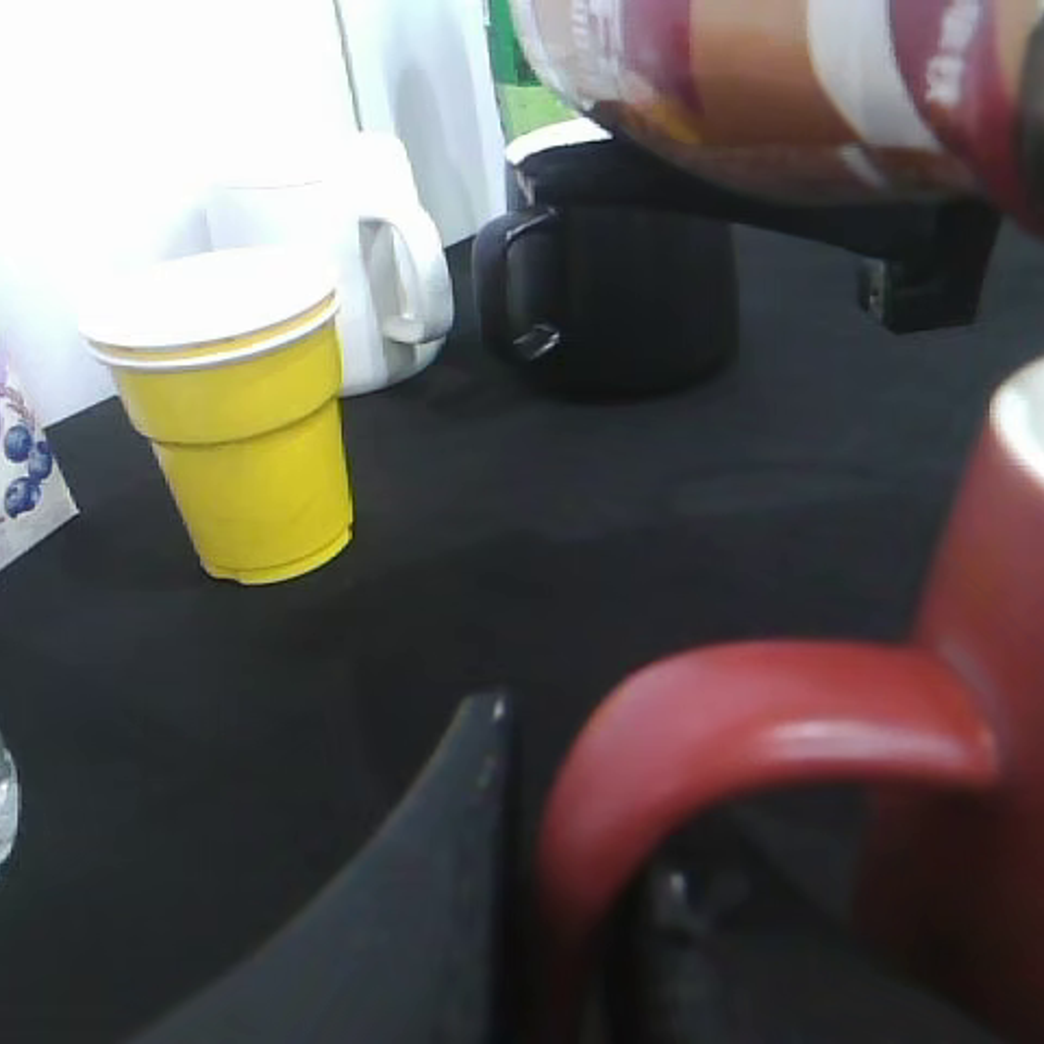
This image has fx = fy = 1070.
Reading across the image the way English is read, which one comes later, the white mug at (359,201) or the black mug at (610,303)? the black mug
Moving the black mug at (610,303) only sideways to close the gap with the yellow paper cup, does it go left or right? left
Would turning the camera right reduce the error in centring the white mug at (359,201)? no
